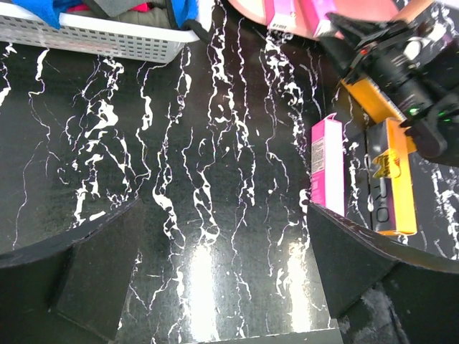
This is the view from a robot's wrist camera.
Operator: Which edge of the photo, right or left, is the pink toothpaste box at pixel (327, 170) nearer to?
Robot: Right.
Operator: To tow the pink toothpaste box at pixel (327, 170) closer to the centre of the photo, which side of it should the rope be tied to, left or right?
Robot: Left.
